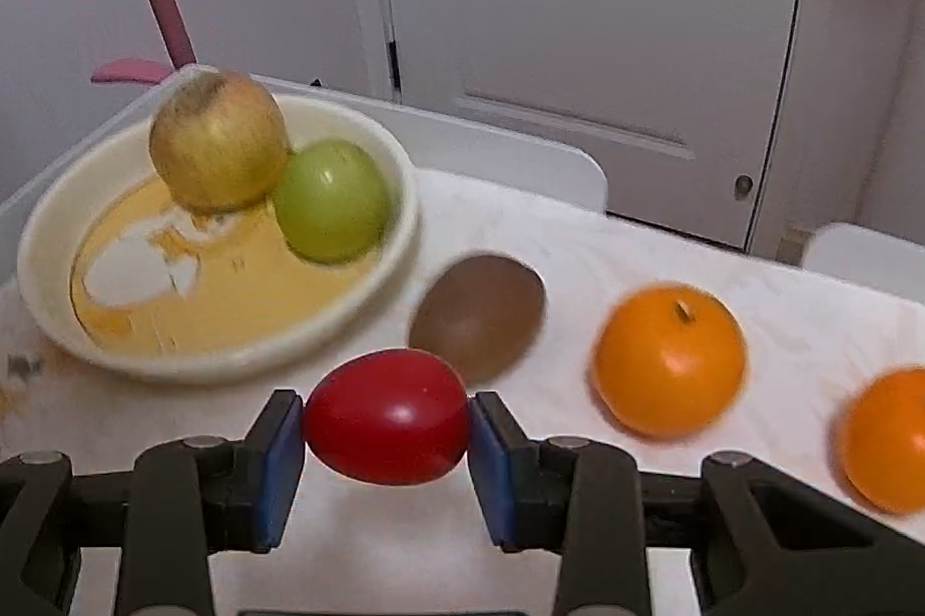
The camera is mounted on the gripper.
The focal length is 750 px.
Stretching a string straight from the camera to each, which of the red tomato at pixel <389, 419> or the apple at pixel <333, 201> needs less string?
the red tomato
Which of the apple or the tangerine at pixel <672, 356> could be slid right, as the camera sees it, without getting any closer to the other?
the tangerine
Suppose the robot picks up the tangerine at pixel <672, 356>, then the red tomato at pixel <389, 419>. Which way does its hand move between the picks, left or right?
left
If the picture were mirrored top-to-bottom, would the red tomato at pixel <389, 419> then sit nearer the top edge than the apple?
yes
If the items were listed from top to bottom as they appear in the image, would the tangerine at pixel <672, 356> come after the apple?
yes
